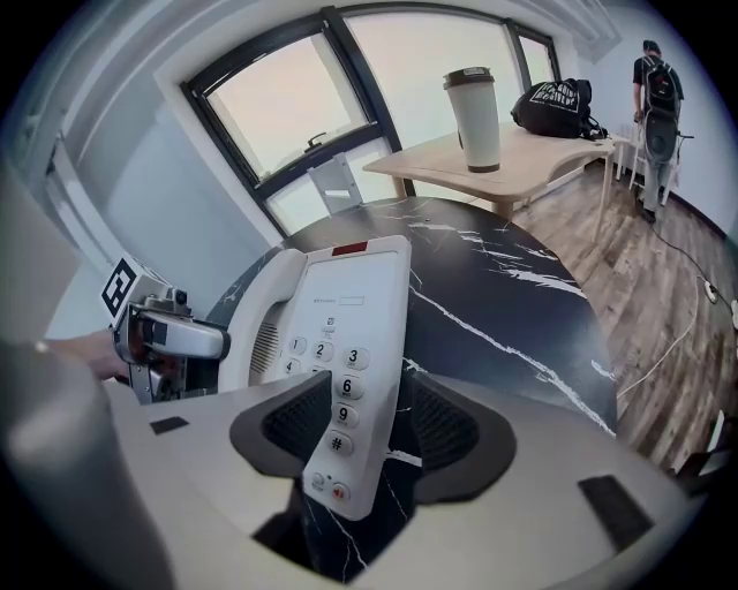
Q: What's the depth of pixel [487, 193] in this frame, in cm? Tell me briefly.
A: About 21.7 cm from the camera.
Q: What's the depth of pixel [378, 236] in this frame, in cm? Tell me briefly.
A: About 29.4 cm from the camera.
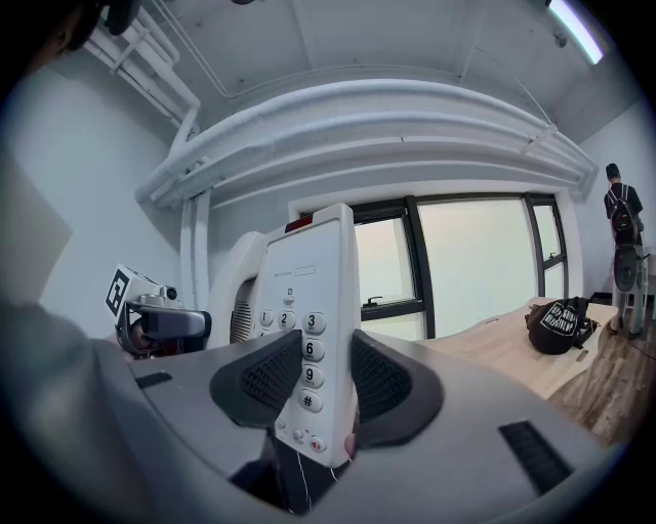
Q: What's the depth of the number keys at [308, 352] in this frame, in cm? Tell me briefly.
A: About 10.0 cm from the camera.
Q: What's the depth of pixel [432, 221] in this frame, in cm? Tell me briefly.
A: About 118.4 cm from the camera.
